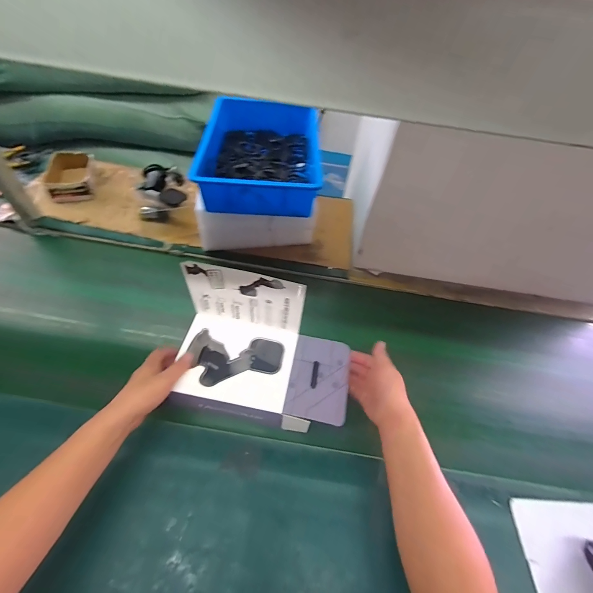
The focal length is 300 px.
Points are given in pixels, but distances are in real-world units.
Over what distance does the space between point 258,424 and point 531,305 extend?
77.2cm

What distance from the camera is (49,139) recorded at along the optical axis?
1629 millimetres

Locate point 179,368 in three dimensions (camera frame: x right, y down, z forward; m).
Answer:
(-0.190, 0.117, 0.496)

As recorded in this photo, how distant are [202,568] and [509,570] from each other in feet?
1.463

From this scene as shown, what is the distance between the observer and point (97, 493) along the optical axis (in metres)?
0.446

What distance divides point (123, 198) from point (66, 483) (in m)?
0.804

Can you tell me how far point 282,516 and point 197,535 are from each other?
4.89 inches

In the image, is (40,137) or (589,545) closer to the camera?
(589,545)

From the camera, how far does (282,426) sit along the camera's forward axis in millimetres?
531

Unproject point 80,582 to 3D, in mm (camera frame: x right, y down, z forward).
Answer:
(-282, 372, 395)

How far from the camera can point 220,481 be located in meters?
0.481

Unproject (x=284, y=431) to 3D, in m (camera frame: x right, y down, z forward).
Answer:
(-0.020, 0.233, 0.526)

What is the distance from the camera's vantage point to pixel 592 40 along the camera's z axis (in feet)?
0.326

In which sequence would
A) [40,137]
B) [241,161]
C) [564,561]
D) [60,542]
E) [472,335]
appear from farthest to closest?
[40,137] > [472,335] > [241,161] > [564,561] > [60,542]

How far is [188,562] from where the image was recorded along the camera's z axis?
42.2cm

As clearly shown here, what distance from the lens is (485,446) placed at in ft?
1.865

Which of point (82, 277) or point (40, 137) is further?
point (40, 137)

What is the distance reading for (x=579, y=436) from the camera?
1.952ft

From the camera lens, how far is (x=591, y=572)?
0.437 meters

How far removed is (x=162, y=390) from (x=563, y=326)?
1.015 meters

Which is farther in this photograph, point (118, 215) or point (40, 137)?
point (40, 137)

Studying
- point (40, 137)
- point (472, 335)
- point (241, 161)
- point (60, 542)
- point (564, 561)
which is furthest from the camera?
point (40, 137)

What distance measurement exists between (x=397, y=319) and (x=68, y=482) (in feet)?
3.775
